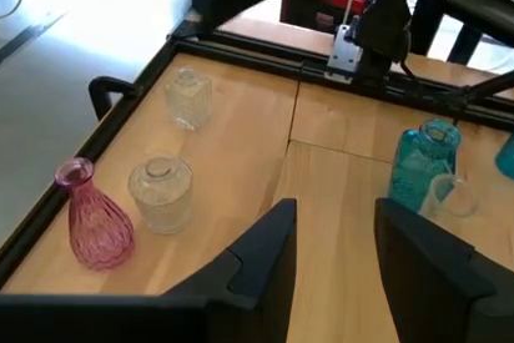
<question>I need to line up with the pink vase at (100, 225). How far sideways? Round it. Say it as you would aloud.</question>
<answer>twenty-two centimetres to the left</answer>
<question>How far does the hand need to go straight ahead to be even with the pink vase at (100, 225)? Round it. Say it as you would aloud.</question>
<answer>twenty-eight centimetres</answer>
